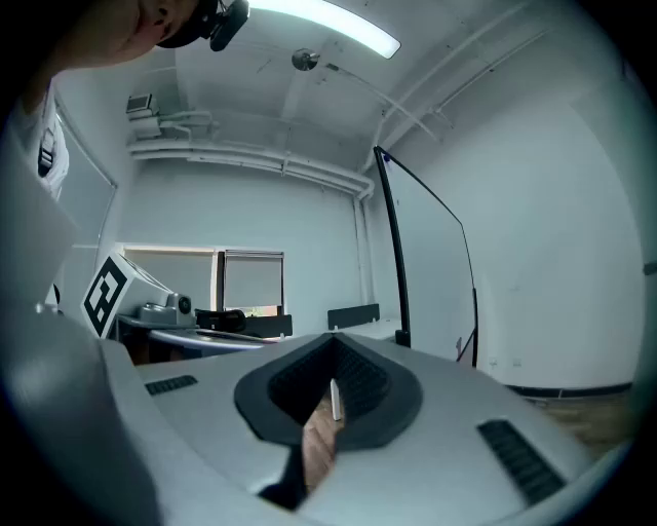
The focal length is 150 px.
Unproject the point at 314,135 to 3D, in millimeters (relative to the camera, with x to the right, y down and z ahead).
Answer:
(-266, -1990, 2081)

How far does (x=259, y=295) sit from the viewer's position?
1.888 metres

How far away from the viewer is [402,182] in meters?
0.498

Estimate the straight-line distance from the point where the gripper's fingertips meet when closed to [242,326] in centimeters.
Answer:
105.4

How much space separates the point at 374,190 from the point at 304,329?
2475 mm

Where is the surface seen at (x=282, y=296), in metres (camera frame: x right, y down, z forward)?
(-0.641, 0.486, 1.973)

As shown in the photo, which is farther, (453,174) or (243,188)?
(243,188)

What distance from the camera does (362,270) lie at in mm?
2343

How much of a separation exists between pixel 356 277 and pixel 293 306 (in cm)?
103.9

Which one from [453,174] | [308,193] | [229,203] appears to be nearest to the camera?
[453,174]

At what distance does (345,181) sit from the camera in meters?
2.219

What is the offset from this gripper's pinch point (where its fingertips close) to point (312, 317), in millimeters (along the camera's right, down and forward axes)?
(-247, 740, 1920)

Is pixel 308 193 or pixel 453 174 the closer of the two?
pixel 453 174

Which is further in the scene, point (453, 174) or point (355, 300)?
point (355, 300)

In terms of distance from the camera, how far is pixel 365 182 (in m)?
2.199

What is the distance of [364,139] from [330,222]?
5.165 ft

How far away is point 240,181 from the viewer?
193.0 cm

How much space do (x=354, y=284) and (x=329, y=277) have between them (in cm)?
42.6

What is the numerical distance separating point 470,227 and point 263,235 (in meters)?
2.490

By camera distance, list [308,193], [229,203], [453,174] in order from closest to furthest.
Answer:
[453,174] < [229,203] < [308,193]

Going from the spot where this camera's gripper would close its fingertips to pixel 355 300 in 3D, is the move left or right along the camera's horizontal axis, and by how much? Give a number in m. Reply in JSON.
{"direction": "right", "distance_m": 0.378}

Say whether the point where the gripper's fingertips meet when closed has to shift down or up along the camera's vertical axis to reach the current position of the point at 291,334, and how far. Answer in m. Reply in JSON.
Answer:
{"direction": "down", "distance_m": 0.795}

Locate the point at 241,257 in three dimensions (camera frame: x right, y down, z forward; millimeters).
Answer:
(-1168, -31, 1861)

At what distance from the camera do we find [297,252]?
210.3 cm

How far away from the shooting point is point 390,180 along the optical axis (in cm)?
43.9

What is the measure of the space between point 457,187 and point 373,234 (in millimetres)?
1401

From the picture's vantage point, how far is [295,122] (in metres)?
1.800
